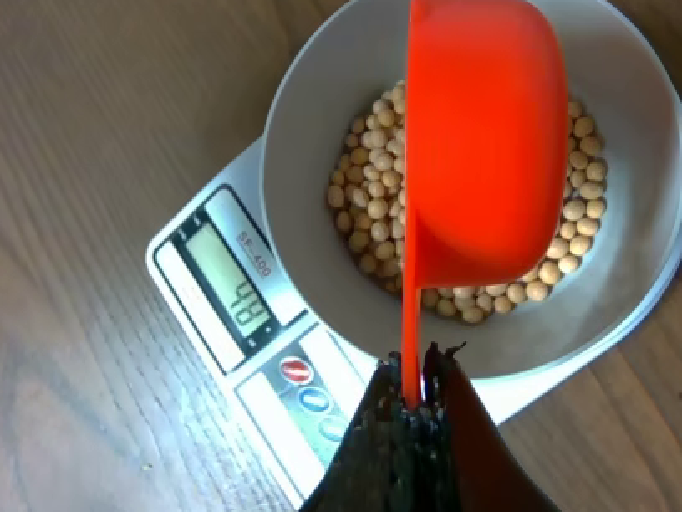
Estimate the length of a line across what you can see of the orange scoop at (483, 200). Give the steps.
Physical size ≈ 2.9 cm
Endpoints: (405, 199), (561, 201)
Size in the image = √((561 - 405)² + (201 - 199)²) = 156 px
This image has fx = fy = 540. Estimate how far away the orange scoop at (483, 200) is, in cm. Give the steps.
Depth = focal length × physical size / size in the image = 540 × 2.9 / 156 = 10.0 cm
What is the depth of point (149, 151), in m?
0.269
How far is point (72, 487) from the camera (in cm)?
27.3
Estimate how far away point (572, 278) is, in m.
0.176
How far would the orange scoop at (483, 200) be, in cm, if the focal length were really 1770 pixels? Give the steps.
Depth = focal length × physical size / size in the image = 1770 × 2.9 / 156 = 32.9 cm
